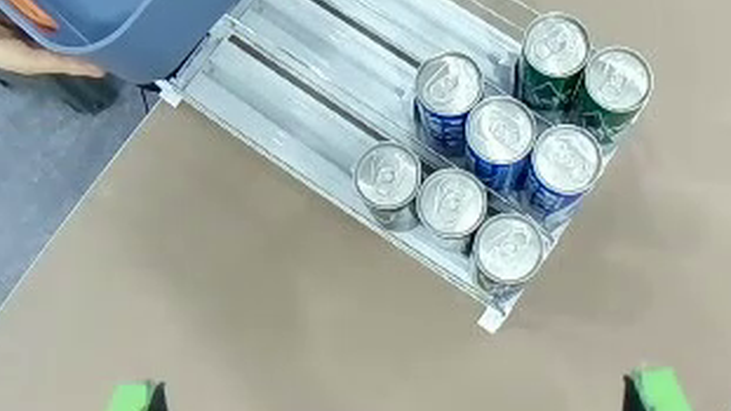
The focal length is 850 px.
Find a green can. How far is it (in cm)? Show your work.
Position in the image: (553, 50)
Edges: (519, 57), (581, 70)
Apparent span = √((581 - 519)² + (70 - 57)²) = 63 px
Physical span ≈ 4.8 cm
Distance from the camera = focal length · physical span / apparent span = 850 · 4.8 / 63 = 64.8 cm
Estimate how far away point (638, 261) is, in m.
0.718
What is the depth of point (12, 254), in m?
1.677
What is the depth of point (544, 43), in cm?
62.6
